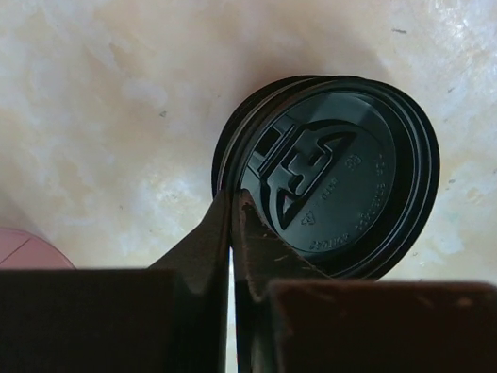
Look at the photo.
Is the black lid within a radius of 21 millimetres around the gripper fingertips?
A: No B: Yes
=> A
